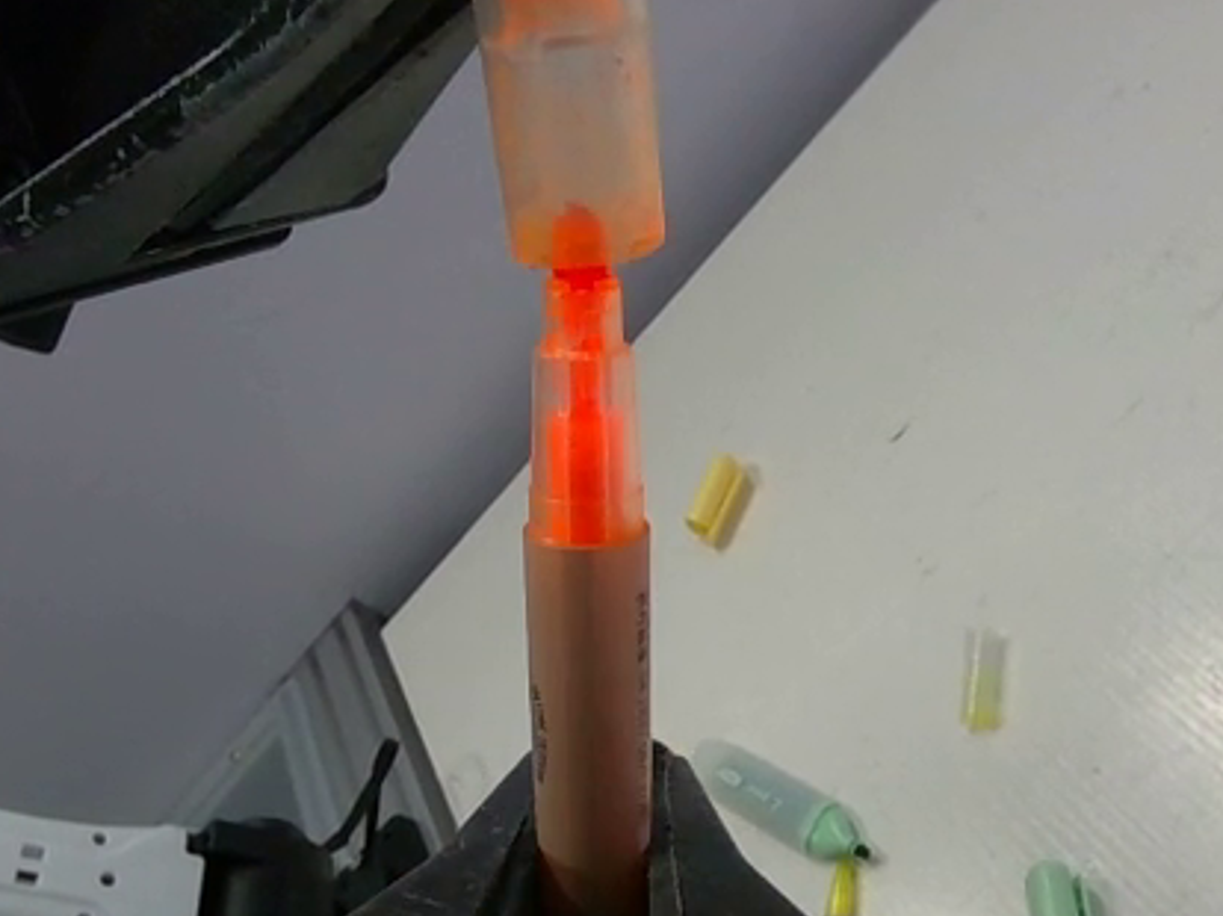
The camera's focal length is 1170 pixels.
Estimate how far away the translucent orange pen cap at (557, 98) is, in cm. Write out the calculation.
Actual size: about 1.2 cm
Edge pixels: (490, 104), (655, 91)
Size in pixels = sqrt((655 - 490)^2 + (104 - 91)^2) = 166 px
Distance = focal length * actual size / size in pixels = 1170 * 1.2 / 166 = 8.5 cm
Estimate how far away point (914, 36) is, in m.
0.659
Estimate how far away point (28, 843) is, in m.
0.456
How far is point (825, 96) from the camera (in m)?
0.718
